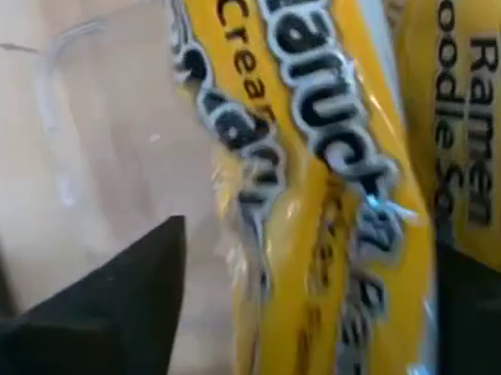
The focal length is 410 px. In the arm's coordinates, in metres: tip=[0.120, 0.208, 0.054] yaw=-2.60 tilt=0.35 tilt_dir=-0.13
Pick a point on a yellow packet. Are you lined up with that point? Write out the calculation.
Yellow packet: pixel (314, 164)
Where the gripper would land: (269, 235)
Gap right in the image ≈ 0.014 m
Gap up in the image ≈ 0.024 m
Image right, in the arm's axes = (cos(yaw), sin(yaw)) = (cos(-2.60), sin(-2.60)) = (-0.857, -0.516)
Image up, in the arm's axes = (-sin(yaw), cos(yaw)) = (0.516, -0.857)
Move = gap right * image right + gap up * image up = 0.014 * (-0.857, -0.516) + 0.024 * (0.516, -0.857) = (0.000, -0.028) m
Target = tip + move = (0.120, 0.208) + (0.000, -0.028) = (0.120, 0.180) m
Distance to move = sqrt(0.000^2 + (-0.028)^2) = 0.028 m
Lined up (within 0.02 m)? 0.028 >= 0.02, so no
